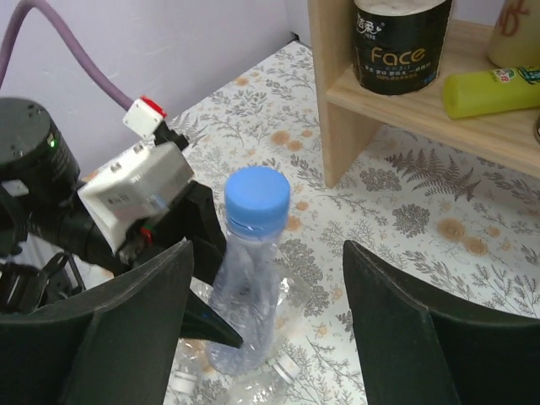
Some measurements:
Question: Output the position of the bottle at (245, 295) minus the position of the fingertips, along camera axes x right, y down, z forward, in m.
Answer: (-0.015, 0.040, 0.071)

